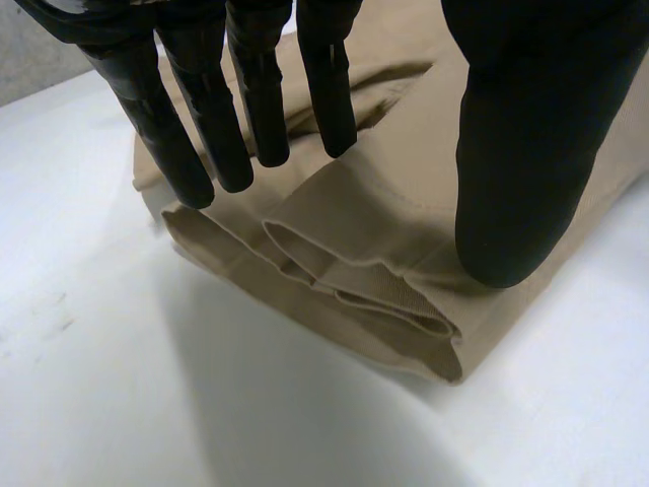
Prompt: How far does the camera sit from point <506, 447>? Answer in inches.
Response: Roughly 4.6 in.

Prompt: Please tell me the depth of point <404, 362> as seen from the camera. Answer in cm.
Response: Its depth is about 13.7 cm.

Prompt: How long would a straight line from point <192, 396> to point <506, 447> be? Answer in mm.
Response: They're about 110 mm apart.

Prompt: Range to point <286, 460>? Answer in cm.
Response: Close to 12.7 cm.

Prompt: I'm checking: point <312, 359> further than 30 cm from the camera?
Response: no

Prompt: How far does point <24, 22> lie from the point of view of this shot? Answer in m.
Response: Looks like 0.571 m.

